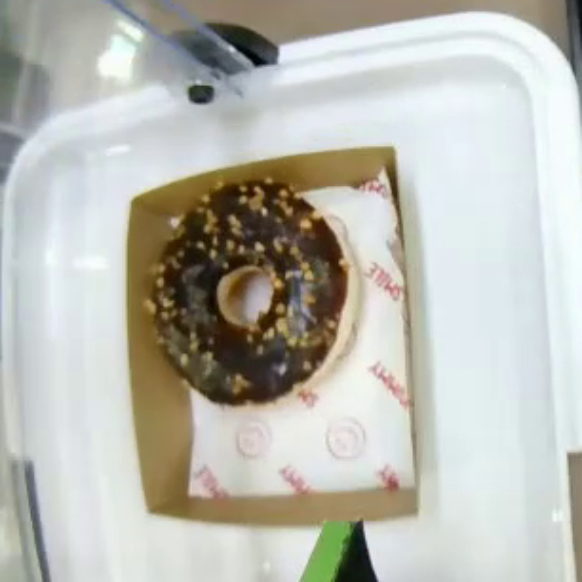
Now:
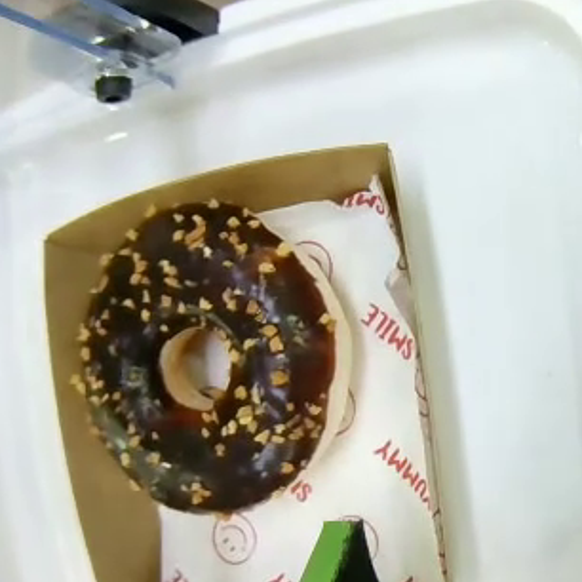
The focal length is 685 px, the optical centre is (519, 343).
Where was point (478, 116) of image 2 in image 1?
[456, 135]
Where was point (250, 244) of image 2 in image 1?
[294, 208]
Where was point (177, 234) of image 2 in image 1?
[242, 199]
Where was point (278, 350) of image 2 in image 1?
[310, 280]
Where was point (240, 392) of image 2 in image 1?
[280, 308]
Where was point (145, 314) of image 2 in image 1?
[213, 253]
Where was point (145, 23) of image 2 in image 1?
[232, 49]
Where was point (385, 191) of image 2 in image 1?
[389, 180]
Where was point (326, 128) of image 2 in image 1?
[349, 138]
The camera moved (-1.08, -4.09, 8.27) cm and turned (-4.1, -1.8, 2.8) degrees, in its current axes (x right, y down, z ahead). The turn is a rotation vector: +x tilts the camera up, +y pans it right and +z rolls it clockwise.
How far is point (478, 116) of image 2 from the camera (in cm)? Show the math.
In image 1: (456, 135)
Lens distortion: too large to triangulate
Depth by eye ≈ 19.7 cm
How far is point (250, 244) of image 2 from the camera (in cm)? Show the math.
In image 1: (294, 208)
Lens distortion: too large to triangulate
Depth by eye ≈ 17.8 cm
